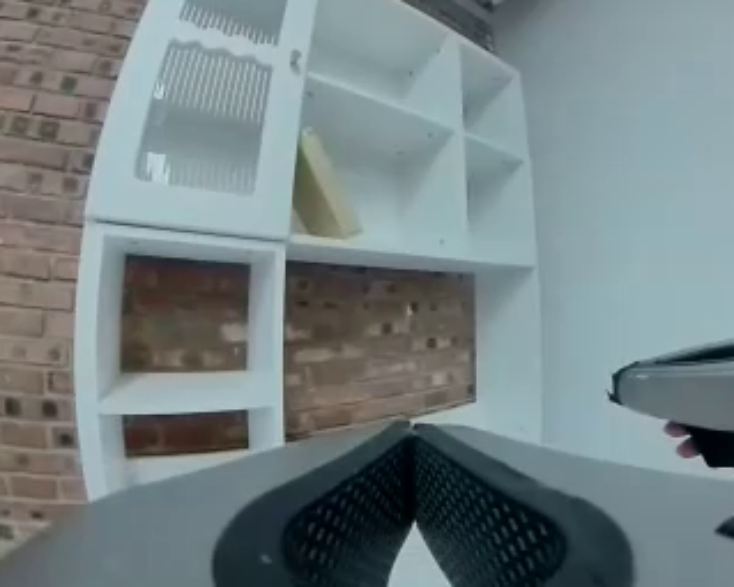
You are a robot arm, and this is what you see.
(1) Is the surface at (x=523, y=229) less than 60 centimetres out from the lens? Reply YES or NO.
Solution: NO
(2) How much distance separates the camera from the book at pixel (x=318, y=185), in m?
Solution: 0.616 metres
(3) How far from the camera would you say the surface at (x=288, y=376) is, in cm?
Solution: 87.9 centimetres
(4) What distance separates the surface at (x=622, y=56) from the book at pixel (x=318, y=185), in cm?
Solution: 119.6 centimetres
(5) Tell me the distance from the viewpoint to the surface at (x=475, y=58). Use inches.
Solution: 33.2 inches
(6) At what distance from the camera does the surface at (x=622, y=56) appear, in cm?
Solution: 85.3 centimetres
